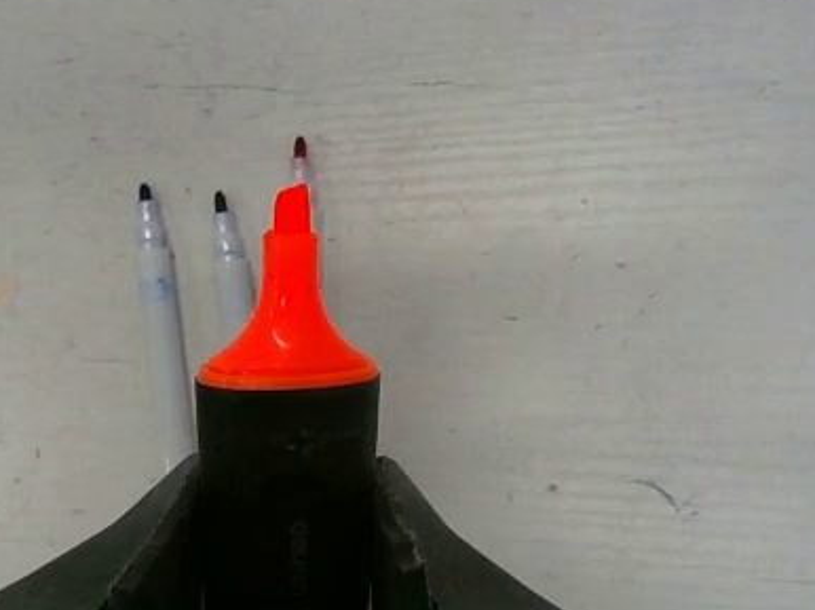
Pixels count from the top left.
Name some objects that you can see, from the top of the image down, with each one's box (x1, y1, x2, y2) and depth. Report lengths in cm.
1. white marker pen: [291, 135, 327, 289], 20.5 cm
2. white marker pen: [137, 184, 194, 471], 22.2 cm
3. white marker pen: [213, 192, 255, 348], 21.0 cm

